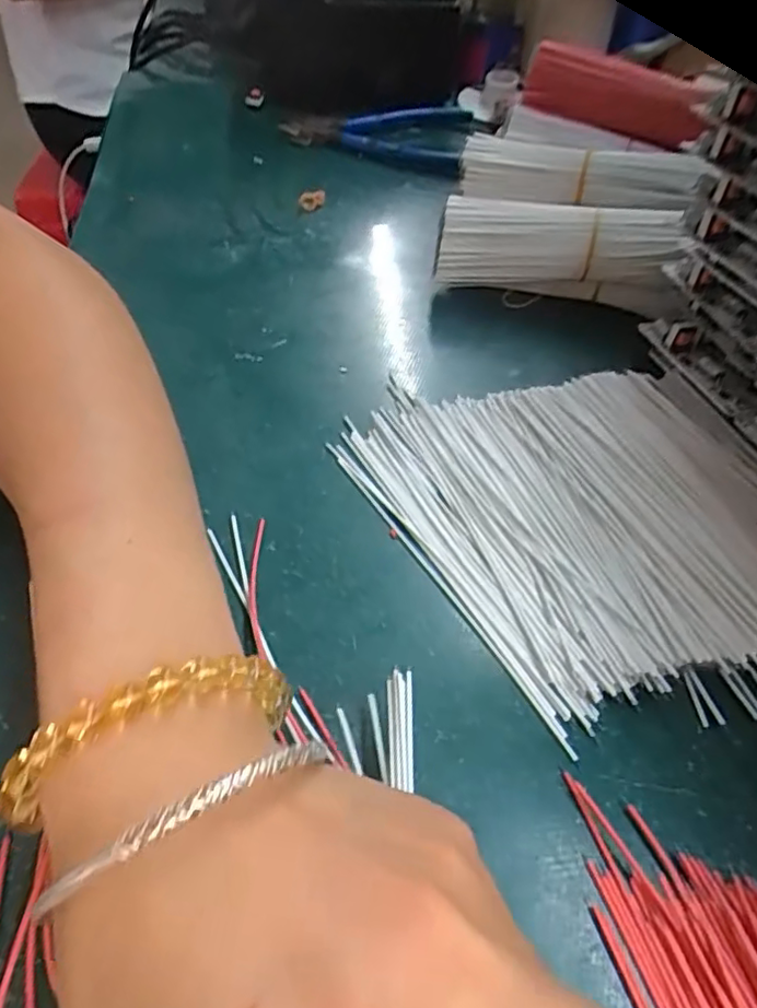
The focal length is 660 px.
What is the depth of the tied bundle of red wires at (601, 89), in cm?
33.4
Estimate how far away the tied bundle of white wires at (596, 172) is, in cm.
31.9
